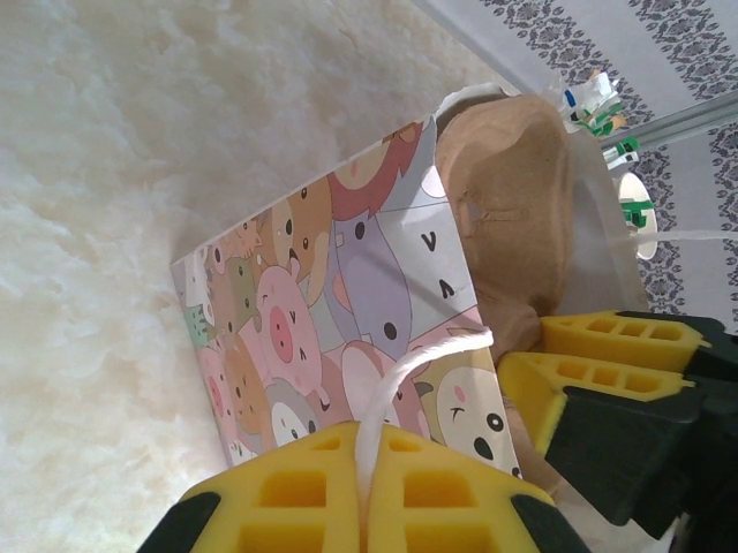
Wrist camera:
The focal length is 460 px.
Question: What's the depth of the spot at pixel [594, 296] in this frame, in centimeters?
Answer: 21.9 centimeters.

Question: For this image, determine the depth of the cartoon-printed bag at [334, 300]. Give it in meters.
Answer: 0.164 meters.

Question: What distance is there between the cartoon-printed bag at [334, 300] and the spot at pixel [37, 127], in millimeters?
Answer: 268 millimeters.

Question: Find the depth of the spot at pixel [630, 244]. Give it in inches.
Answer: 8.5 inches.

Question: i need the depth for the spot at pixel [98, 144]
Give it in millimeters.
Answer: 320 millimeters.

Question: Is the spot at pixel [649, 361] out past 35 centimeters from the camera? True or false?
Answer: False.

